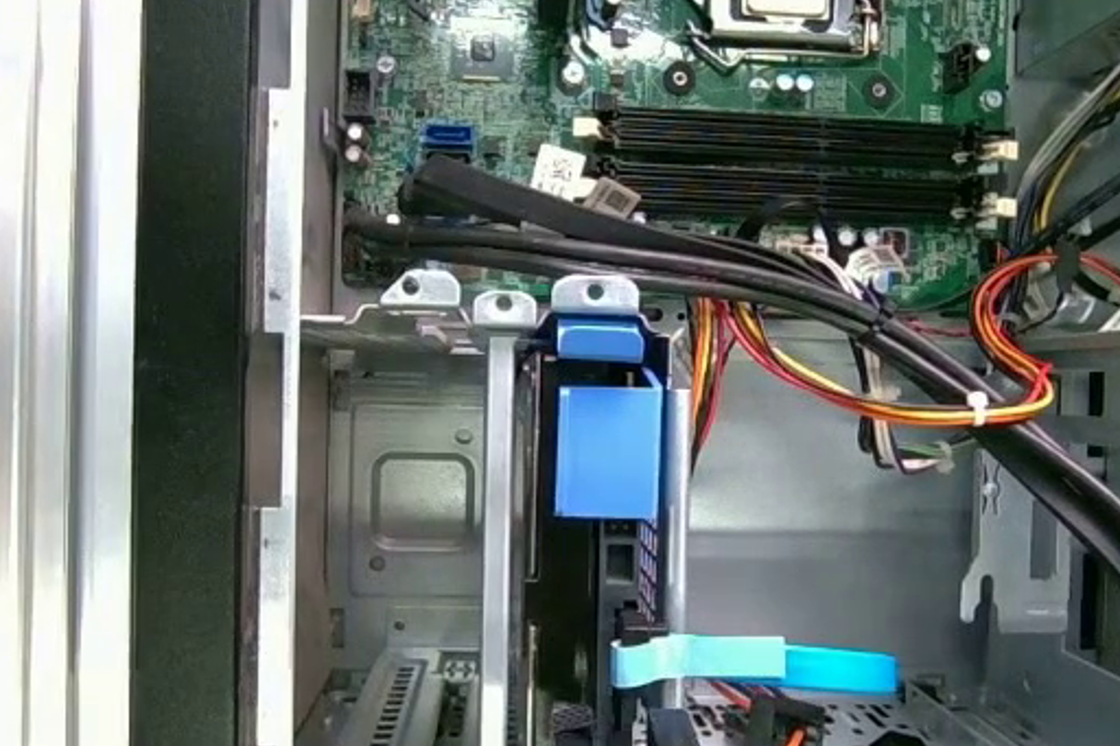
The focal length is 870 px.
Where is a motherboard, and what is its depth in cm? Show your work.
Position in the image: (709, 49)
Opposite edges: (342, 85), (1005, 85)
Apparent size = 1005 - 342 = 663 px
True size ≈ 24.5 cm
Depth = focal length * true size / apparent size = 870 * 24.5 / 663 = 32.1 cm
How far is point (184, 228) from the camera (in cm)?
14.9
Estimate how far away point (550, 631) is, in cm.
17.7
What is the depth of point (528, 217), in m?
0.242
